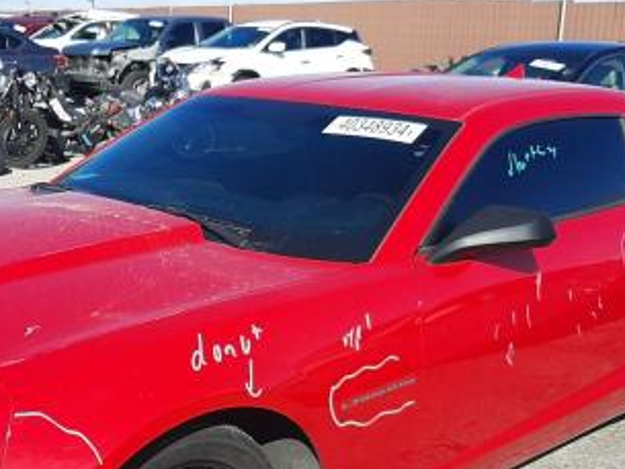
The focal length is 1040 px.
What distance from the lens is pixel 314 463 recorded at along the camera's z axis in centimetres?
280

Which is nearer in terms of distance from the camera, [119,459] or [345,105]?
[119,459]

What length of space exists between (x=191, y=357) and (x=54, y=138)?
1048cm

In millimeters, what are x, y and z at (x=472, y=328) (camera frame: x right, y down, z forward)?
(475, 284, 3153)

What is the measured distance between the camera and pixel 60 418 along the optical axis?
85.8 inches

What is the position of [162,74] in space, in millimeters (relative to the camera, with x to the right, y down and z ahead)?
(-2070, -2198, 14431)

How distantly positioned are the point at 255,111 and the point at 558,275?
4.07 ft

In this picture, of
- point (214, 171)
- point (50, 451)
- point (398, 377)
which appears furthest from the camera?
point (214, 171)

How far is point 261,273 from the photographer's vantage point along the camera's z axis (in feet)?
9.52

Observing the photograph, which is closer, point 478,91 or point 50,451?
point 50,451

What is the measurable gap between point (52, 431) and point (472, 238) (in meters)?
1.41

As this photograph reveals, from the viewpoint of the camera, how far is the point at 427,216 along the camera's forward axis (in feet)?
10.5

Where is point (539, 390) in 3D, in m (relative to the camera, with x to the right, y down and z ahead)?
(0.75, 0.52, 3.51)

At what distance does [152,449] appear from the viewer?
2.39m

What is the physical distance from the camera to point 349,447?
9.34 feet

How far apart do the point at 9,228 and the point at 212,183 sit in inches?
28.1

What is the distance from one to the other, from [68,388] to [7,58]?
1471cm

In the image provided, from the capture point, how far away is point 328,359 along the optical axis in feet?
8.99

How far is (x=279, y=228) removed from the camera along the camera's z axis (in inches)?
127

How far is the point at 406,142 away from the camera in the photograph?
3.44 meters

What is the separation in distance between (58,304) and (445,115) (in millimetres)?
1548

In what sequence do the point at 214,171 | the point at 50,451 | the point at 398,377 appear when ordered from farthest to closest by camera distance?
1. the point at 214,171
2. the point at 398,377
3. the point at 50,451

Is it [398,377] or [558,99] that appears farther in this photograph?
[558,99]
